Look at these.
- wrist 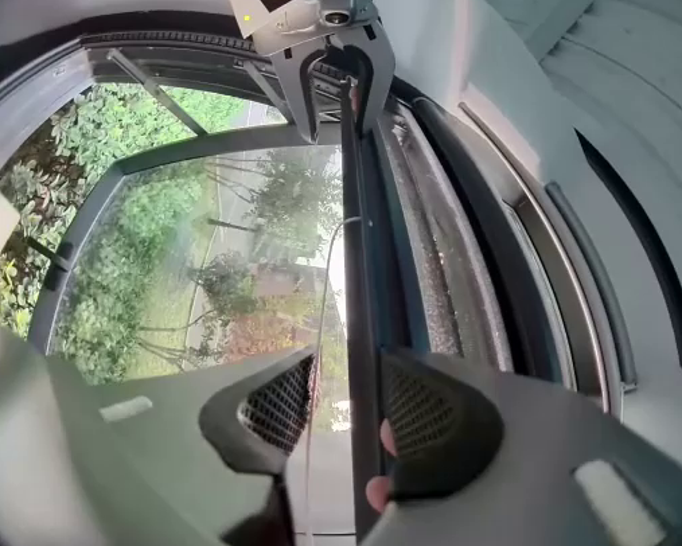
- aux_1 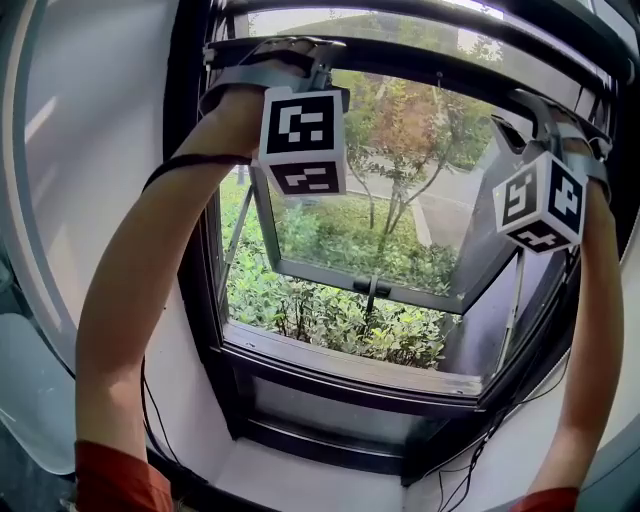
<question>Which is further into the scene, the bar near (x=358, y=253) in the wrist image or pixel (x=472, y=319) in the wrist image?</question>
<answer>Pixel (x=472, y=319) in the wrist image.</answer>
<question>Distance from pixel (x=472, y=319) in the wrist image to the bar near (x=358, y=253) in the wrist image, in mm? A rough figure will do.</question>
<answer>127 mm.</answer>
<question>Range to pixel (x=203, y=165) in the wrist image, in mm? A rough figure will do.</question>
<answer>397 mm.</answer>
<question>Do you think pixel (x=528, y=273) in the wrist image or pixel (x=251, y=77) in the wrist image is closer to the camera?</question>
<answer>Pixel (x=528, y=273) in the wrist image.</answer>
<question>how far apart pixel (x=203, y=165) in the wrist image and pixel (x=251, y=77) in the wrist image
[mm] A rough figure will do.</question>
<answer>230 mm.</answer>
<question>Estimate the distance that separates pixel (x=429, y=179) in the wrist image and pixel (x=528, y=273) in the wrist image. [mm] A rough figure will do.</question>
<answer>165 mm.</answer>
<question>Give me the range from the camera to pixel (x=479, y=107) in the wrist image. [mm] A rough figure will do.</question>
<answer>333 mm.</answer>
